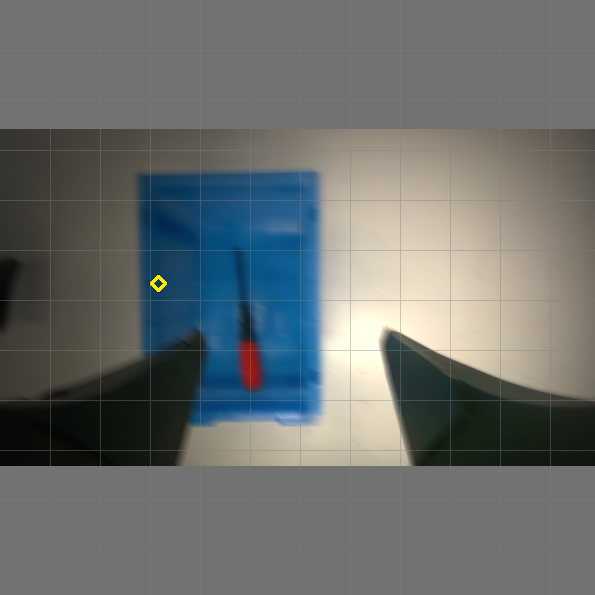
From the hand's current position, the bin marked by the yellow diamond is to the left.
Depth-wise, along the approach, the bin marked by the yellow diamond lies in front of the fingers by 0.10 meters.
